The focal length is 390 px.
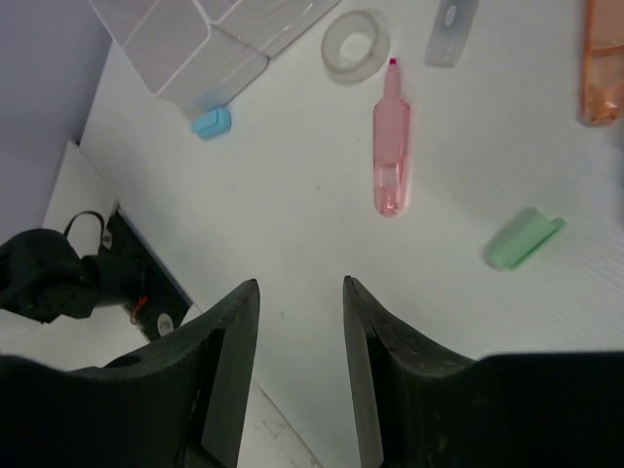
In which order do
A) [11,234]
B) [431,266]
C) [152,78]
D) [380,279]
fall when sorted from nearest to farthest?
1. [431,266]
2. [380,279]
3. [152,78]
4. [11,234]

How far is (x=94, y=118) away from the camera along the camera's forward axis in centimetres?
56.8

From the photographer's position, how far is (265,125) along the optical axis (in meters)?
0.37

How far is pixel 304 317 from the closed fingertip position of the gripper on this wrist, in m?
0.20

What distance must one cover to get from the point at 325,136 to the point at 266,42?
0.331 ft

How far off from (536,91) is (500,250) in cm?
10.1

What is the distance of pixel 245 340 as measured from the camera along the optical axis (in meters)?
0.12

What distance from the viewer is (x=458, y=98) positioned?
0.26m

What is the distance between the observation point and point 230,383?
0.322ft

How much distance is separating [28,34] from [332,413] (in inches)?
23.40

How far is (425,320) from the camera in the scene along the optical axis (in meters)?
0.28

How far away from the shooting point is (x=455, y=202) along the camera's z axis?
10.38 inches

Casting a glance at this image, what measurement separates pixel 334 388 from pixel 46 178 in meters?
0.59

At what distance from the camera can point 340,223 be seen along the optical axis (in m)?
0.32

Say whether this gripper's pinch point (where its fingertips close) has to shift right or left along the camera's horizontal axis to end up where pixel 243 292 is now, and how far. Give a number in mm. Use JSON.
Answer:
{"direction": "left", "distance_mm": 18}

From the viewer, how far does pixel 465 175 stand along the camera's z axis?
260mm

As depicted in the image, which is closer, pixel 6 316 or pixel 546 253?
pixel 546 253

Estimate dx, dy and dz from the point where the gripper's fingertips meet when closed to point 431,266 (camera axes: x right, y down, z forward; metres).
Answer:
(0.088, 0.002, 0.124)

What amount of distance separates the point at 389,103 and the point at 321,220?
0.354ft

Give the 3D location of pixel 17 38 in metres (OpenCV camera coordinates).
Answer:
(-0.384, -0.257, 0.494)

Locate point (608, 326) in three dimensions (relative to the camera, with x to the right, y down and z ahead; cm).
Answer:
(16.5, 5.0, 21.4)

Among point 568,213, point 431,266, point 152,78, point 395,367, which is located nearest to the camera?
point 395,367

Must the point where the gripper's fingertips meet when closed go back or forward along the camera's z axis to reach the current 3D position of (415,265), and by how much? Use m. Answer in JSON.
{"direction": "forward", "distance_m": 0.130}

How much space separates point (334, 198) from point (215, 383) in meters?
0.25

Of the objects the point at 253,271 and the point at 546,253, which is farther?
the point at 253,271

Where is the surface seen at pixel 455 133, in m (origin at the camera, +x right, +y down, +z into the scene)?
(0.098, -0.072, 0.264)

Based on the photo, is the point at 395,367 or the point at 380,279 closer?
the point at 395,367
